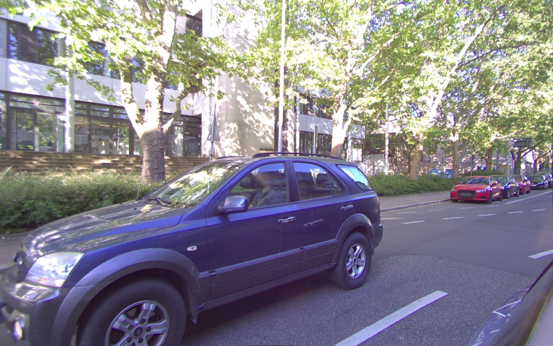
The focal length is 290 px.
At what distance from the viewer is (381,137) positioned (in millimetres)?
49892

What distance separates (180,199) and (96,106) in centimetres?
2389

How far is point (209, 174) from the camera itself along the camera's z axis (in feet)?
10.3

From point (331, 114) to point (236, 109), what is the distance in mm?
7588

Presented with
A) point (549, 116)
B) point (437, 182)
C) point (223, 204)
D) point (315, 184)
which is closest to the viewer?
point (315, 184)

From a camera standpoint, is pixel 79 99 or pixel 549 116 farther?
pixel 549 116

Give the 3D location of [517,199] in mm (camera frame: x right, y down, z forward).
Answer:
(13605, 1616, 15916)

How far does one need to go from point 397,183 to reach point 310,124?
14.7m

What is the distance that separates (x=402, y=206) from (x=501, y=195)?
7461mm

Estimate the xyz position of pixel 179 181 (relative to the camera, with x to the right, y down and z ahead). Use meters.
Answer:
(-1.10, 0.14, 3.36)

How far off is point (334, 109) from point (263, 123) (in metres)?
7.54

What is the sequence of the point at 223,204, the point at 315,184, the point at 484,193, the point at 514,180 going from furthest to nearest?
1. the point at 514,180
2. the point at 484,193
3. the point at 223,204
4. the point at 315,184

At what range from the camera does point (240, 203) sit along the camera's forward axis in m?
4.14

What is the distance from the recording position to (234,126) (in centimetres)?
1911

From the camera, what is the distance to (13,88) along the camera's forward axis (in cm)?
1553

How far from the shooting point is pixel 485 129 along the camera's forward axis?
27270 mm

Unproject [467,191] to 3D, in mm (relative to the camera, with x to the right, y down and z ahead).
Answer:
(10124, 1100, 14909)

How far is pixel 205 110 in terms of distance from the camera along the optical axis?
67.2 feet

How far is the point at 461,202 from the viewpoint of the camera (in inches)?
587

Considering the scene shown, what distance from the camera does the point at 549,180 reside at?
1089 inches

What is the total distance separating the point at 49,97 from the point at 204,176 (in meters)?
18.8

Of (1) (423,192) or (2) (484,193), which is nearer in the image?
(2) (484,193)
